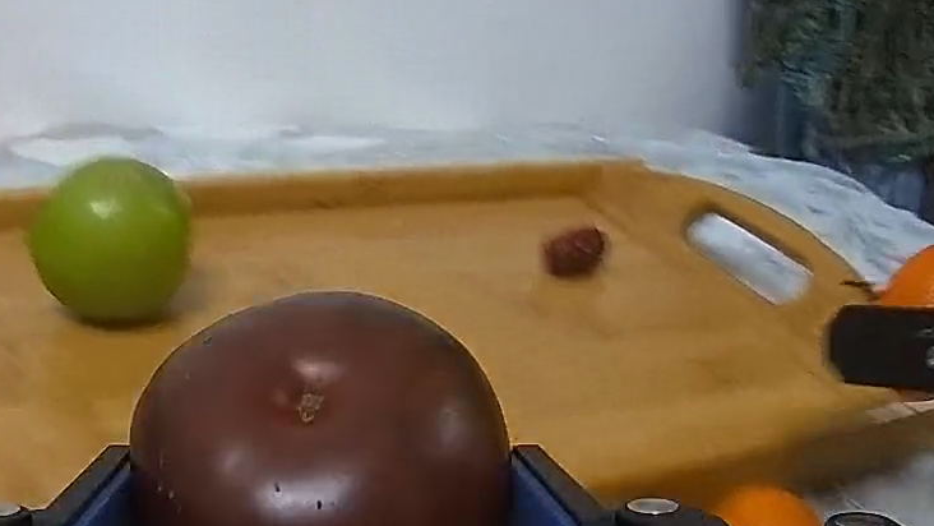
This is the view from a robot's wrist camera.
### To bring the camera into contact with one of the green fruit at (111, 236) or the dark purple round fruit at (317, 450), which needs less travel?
the dark purple round fruit

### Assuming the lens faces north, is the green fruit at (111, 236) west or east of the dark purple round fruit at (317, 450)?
west

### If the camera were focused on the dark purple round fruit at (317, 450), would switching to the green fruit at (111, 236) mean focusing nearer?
no

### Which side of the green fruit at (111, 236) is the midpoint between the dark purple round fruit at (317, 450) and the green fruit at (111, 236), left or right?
right

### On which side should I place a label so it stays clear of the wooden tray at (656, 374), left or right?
left

